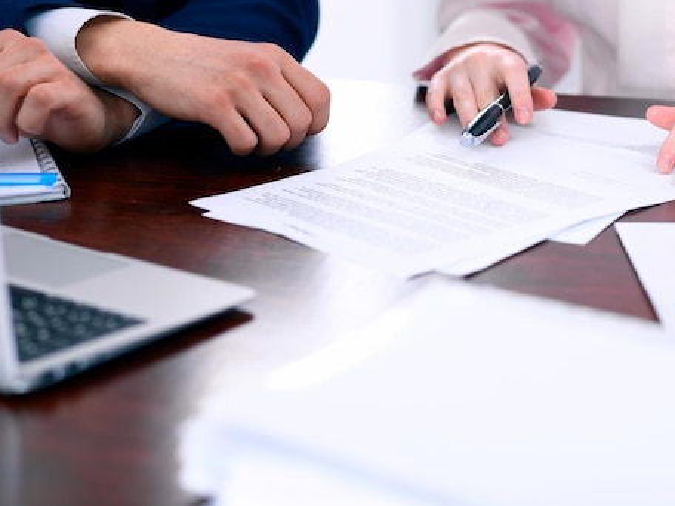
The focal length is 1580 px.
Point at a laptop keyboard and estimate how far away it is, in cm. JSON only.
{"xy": [58, 323], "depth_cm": 73.9}
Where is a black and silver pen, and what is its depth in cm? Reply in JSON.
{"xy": [492, 114], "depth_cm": 105.7}
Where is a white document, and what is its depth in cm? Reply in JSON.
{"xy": [462, 193], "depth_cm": 94.7}
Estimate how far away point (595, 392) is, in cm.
69.8
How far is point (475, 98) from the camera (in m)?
1.109
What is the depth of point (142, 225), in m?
0.893
